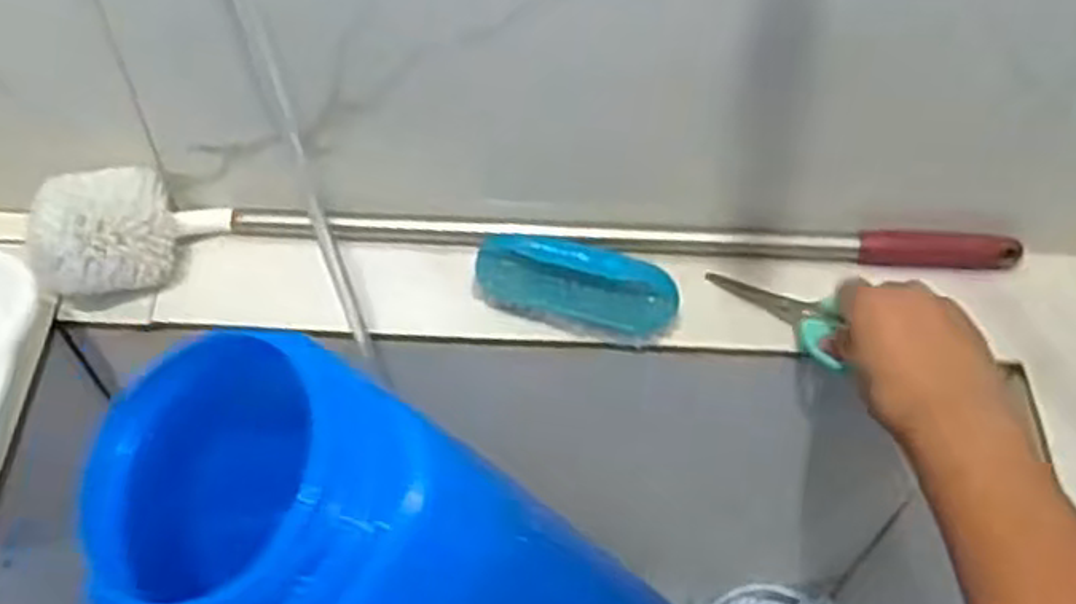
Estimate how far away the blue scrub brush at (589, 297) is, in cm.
61.2
